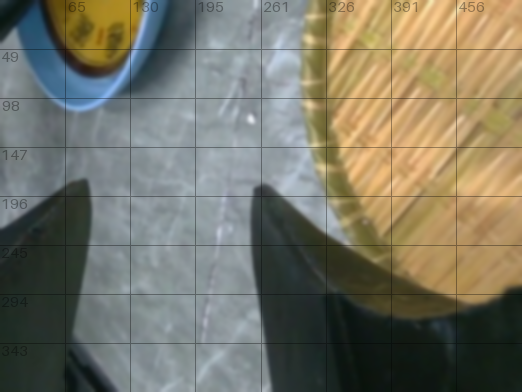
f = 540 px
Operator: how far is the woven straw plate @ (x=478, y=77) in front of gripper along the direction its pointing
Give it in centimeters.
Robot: 3.1 cm
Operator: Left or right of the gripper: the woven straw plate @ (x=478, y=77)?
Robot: Right
